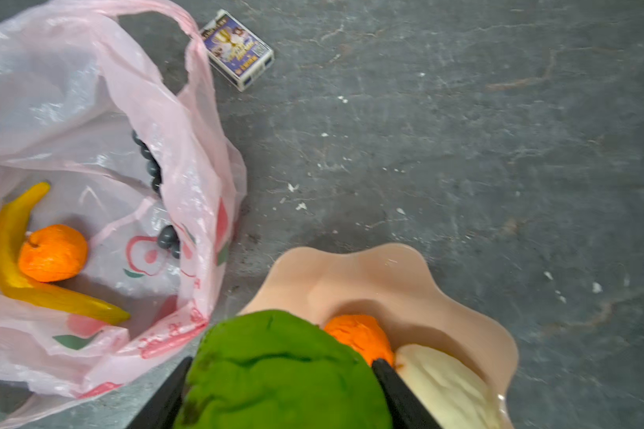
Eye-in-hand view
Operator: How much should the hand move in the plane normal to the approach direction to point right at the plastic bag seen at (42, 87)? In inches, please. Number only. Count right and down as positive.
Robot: -7.8, -3.2
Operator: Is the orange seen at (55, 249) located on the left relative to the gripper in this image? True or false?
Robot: true
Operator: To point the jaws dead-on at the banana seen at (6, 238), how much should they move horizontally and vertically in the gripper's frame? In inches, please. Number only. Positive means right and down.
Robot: -11.3, 2.0
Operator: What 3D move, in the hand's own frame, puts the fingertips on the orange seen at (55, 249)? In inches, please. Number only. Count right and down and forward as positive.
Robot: -8.9, 2.2, 6.4
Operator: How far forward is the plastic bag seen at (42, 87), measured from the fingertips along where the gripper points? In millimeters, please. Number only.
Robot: 181
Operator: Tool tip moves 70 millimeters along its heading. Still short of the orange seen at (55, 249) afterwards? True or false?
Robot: true
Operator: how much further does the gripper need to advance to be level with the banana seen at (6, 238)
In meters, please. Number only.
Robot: 0.177
